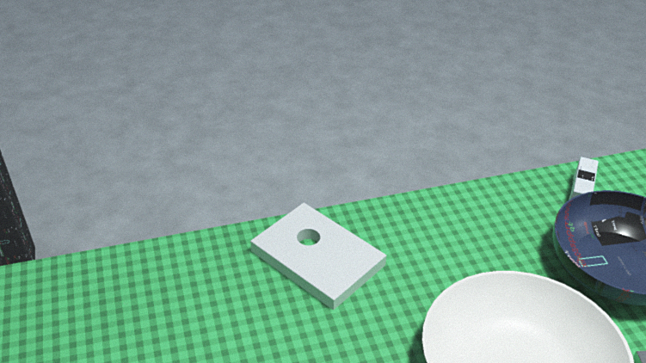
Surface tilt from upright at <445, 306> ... 34 degrees
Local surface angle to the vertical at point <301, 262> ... 90 degrees
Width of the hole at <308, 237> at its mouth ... 1.0 inches
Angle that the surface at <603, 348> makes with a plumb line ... 43 degrees
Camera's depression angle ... 41 degrees
